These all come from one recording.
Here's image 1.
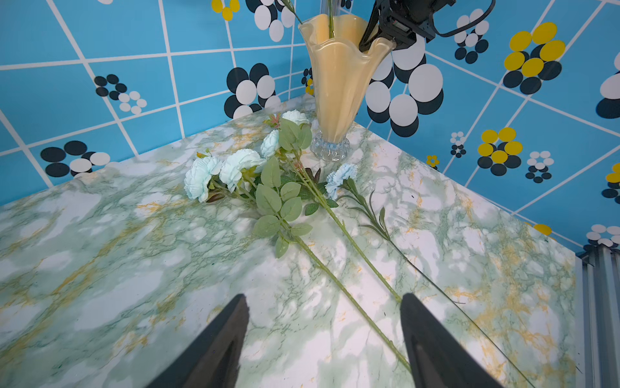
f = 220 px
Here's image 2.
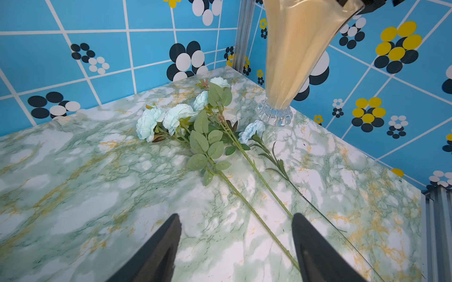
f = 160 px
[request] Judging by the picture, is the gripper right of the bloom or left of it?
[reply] right
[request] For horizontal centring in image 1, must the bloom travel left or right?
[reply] right
